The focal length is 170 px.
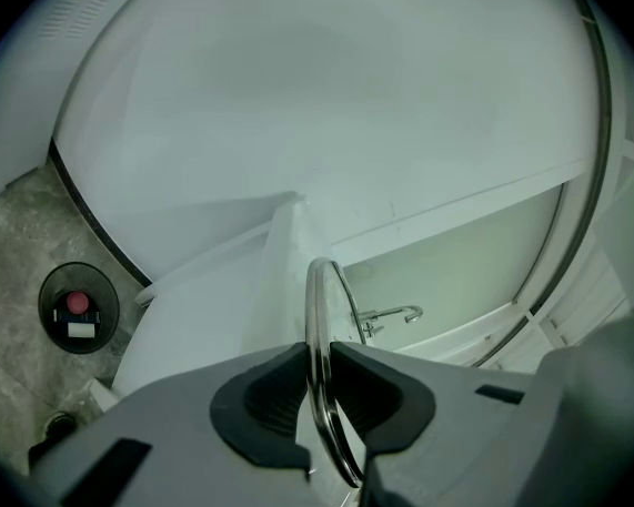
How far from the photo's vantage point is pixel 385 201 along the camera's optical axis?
0.400 meters

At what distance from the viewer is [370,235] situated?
456mm

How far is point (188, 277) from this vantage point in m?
0.430

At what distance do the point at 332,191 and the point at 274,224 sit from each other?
163 millimetres

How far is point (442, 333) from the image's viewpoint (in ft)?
4.676

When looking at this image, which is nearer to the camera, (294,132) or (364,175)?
(294,132)

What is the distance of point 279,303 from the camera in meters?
0.166

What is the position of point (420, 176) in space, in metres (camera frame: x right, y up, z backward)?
(0.256, 0.193, -0.363)

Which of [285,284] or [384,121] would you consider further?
[384,121]

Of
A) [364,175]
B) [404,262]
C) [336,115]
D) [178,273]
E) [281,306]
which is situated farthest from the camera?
[404,262]

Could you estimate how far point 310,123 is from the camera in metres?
0.295

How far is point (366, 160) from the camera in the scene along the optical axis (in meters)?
0.343

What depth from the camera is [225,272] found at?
37.2cm

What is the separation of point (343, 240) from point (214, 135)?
404 millimetres

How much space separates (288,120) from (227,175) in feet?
0.598

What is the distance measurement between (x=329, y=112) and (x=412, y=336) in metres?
1.726

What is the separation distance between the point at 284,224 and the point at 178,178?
0.321 meters

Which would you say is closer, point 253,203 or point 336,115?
point 336,115

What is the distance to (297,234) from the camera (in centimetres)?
27.6

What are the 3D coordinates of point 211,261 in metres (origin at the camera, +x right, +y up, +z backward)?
(-0.279, -0.018, -0.399)

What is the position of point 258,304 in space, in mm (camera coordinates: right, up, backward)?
(-65, -56, -173)

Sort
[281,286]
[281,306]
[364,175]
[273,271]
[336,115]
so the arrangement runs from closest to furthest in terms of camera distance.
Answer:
[281,306]
[281,286]
[273,271]
[336,115]
[364,175]

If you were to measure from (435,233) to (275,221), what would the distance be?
0.468 metres
